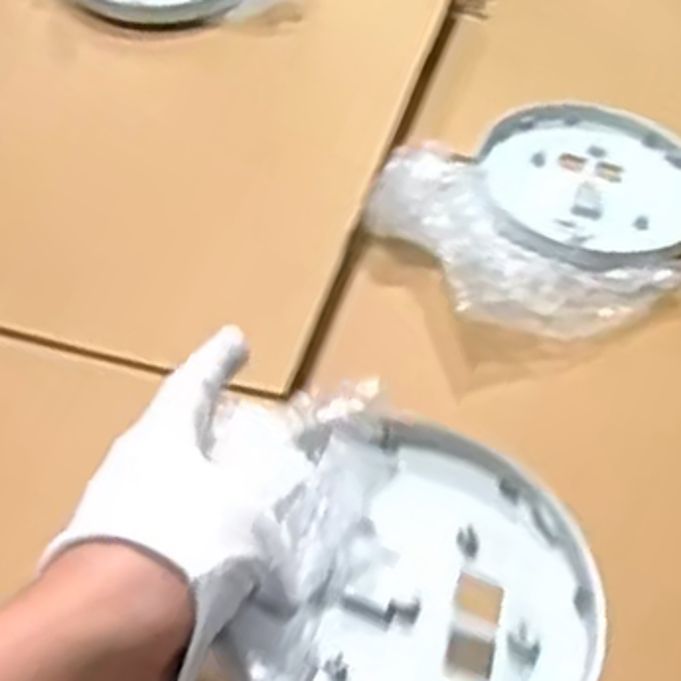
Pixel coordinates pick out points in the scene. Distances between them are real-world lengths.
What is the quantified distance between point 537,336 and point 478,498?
0.672 ft

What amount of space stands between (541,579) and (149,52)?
48.2 cm

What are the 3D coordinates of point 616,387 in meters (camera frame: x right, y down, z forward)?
(0.142, 0.023, 0.670)

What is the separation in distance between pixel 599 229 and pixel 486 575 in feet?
1.051

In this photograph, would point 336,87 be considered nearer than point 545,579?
No

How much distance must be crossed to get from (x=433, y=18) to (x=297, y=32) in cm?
9.1

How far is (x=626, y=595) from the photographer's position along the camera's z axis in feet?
1.900

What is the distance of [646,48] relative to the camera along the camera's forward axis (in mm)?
897

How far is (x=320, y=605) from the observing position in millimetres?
456

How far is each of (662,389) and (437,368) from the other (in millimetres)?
119

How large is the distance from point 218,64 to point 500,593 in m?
0.452

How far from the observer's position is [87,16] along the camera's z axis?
839 mm

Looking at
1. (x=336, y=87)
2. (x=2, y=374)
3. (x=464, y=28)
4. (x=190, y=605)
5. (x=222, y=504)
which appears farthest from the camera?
(x=464, y=28)

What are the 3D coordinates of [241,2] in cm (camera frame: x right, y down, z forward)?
(-6.7, -23.3, 84.0)

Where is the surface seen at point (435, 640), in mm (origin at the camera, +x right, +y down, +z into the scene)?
(33, 105, 459)

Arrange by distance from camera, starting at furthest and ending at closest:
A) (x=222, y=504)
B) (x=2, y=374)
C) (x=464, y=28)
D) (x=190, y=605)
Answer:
(x=464, y=28)
(x=2, y=374)
(x=222, y=504)
(x=190, y=605)

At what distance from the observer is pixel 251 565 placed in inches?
16.04

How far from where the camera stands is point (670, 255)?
736mm

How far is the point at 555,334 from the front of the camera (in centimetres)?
68.6

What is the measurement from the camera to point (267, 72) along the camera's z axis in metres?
0.799

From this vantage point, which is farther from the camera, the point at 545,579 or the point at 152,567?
the point at 545,579

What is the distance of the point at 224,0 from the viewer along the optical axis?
842 millimetres

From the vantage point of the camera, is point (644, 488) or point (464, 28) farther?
point (464, 28)
